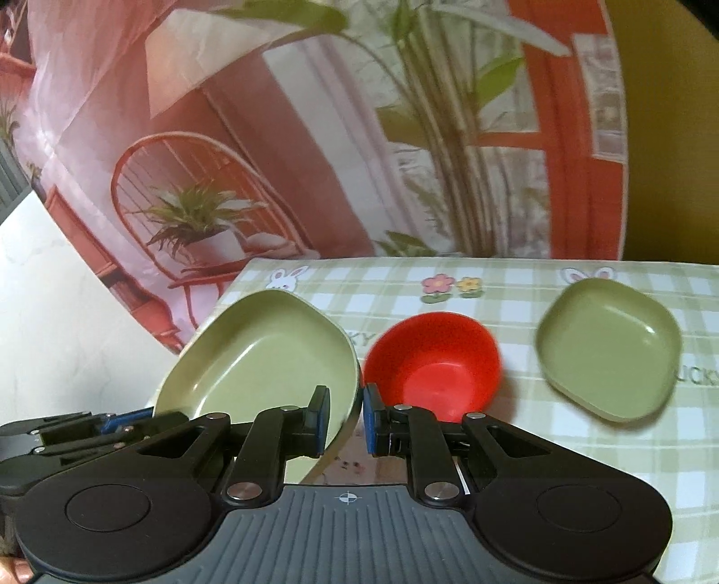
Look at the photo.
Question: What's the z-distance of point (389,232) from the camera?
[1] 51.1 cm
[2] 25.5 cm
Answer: 1

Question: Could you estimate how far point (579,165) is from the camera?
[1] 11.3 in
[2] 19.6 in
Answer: 1

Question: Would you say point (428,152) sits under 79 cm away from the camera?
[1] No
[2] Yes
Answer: 2

